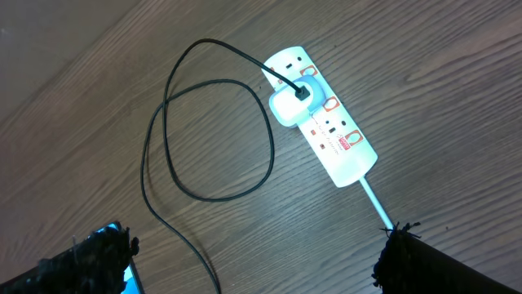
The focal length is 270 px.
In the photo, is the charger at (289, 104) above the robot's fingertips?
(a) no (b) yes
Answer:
(b) yes
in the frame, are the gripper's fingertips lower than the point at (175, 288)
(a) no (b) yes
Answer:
(a) no
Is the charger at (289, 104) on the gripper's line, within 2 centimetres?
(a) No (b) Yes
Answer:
(a) No
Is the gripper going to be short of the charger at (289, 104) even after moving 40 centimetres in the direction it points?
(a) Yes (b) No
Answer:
(b) No
